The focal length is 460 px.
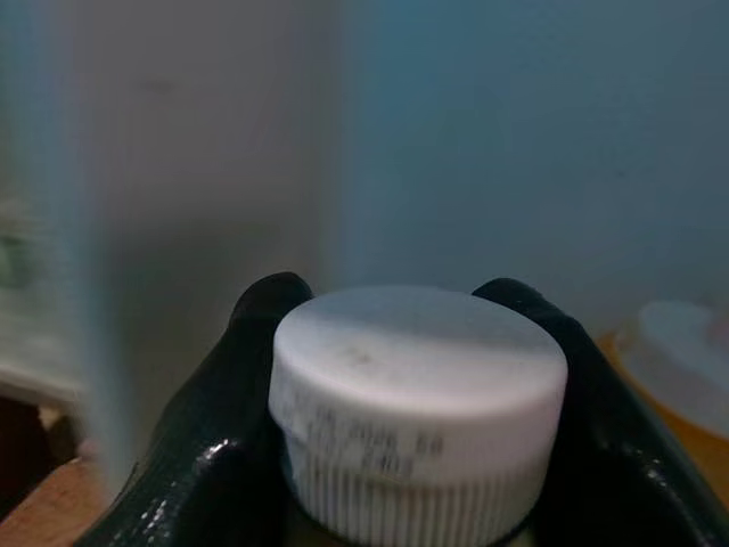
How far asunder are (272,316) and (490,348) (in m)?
0.03

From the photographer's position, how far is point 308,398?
0.05 meters

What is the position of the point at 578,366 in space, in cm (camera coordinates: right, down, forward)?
(2.9, 1.3, 6.2)

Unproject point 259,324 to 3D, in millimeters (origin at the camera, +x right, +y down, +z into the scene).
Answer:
(-16, 8, 68)

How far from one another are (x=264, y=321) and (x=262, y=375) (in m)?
0.01

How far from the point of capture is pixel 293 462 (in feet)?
0.19

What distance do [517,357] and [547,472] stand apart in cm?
1.6

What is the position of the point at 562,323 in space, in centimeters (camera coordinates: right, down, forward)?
(3.1, 0.9, 7.2)

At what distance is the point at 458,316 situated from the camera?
67 millimetres

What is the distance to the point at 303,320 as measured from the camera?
0.06 metres

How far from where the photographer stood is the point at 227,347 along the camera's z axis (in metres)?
0.06

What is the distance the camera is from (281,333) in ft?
0.20

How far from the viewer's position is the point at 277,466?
5.8cm

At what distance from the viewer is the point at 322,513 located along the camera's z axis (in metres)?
0.06

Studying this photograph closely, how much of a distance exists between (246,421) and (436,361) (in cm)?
2.4

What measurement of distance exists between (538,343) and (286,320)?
1.36 inches

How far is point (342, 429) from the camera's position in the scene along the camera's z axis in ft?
0.17

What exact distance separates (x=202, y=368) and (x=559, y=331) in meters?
0.05
